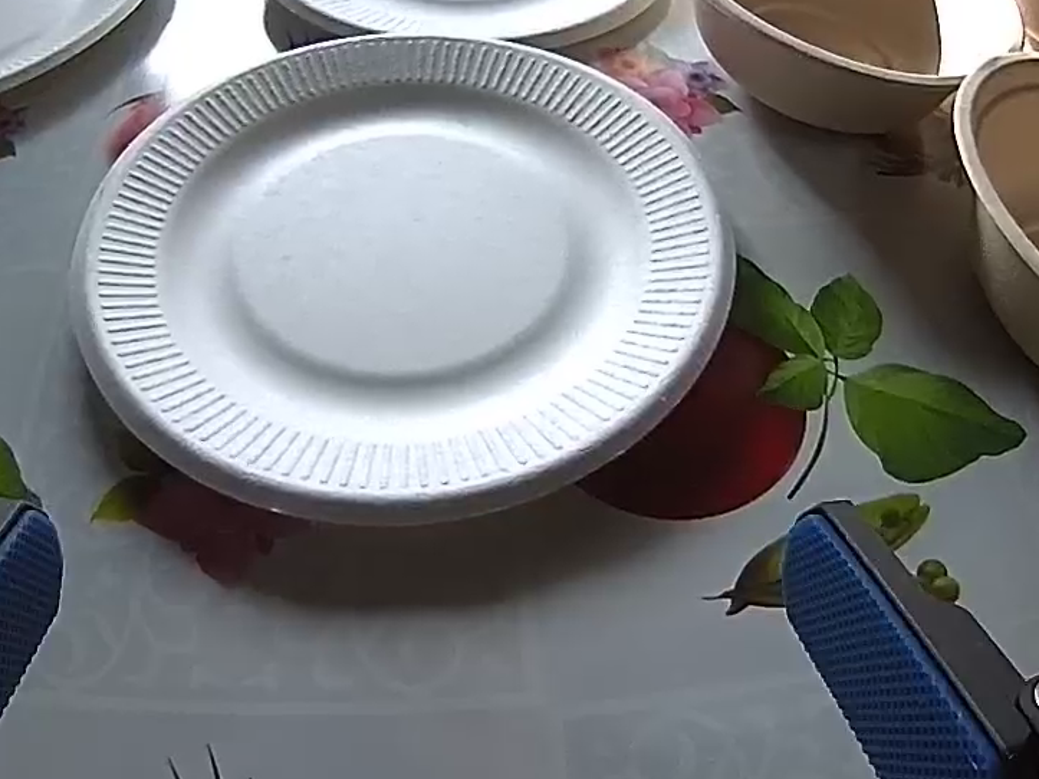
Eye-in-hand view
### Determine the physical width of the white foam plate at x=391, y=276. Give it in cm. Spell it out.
Seventeen centimetres.

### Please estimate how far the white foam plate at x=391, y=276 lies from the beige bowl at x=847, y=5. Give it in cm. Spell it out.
Twenty-one centimetres.

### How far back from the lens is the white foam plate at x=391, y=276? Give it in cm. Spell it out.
Twenty-four centimetres.

